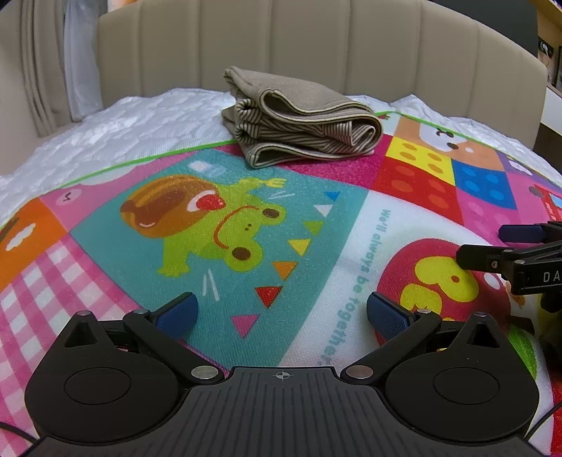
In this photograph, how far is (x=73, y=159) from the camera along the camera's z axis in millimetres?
301

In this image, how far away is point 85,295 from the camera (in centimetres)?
13.7

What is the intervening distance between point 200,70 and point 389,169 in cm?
55.3

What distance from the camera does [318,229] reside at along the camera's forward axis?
0.647ft

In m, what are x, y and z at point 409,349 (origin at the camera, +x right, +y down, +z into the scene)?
(0.038, 0.035, 0.067)

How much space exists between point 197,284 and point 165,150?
221 millimetres

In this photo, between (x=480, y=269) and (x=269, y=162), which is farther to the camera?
(x=269, y=162)

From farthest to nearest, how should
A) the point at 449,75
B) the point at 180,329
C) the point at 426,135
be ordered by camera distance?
the point at 449,75
the point at 426,135
the point at 180,329

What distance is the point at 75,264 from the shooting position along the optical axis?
0.492ft

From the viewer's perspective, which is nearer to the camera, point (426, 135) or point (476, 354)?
point (476, 354)

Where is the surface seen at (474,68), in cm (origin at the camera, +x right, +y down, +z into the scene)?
(50.5, -43.7, 45.3)

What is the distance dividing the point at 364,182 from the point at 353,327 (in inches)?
6.07

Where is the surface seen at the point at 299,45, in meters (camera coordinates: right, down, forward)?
(0.037, -0.441, 0.505)

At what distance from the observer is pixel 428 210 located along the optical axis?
0.219 metres

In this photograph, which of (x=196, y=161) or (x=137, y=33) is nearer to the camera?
(x=196, y=161)

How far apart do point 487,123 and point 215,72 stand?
764 mm

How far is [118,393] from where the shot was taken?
0.045 metres

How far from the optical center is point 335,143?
27.5 cm

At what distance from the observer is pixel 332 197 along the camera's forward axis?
0.227 meters

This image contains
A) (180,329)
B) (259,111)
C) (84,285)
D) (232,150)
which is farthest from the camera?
(232,150)

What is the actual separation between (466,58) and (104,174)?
809mm

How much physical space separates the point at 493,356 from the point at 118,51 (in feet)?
2.935

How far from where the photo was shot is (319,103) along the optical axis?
0.276 meters
